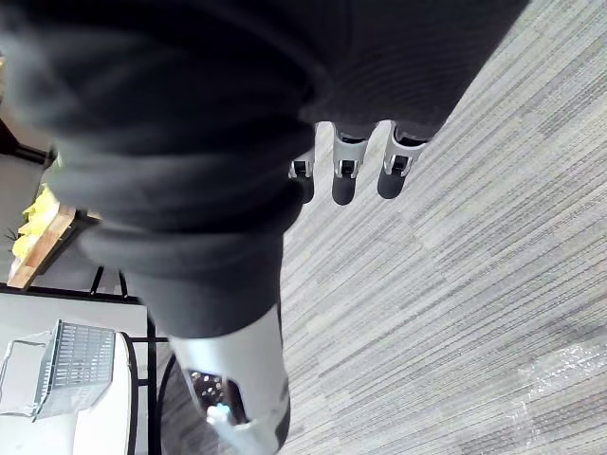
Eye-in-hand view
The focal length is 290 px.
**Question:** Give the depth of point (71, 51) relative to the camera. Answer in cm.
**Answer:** 3.6cm

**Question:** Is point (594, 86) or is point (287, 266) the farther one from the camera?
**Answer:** point (287, 266)

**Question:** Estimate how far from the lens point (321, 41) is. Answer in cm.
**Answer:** 5.1cm

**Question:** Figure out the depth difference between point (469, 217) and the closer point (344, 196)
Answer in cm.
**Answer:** 38.1cm

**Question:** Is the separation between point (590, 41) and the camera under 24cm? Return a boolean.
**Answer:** false

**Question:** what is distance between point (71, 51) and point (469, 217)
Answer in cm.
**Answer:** 66.3cm

